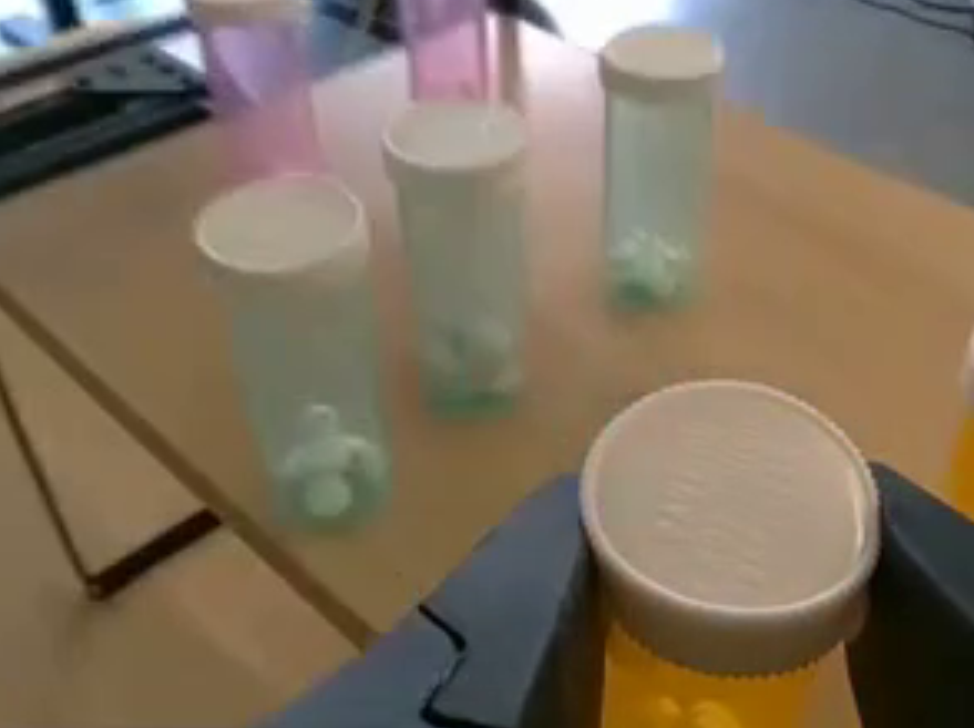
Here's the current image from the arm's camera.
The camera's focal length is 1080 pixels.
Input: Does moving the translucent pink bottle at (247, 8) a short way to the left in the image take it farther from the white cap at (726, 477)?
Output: yes
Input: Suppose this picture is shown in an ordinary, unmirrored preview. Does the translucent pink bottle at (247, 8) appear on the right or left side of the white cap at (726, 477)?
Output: left
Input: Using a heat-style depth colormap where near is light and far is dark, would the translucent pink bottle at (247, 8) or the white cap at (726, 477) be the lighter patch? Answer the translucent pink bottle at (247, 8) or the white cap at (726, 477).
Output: the white cap
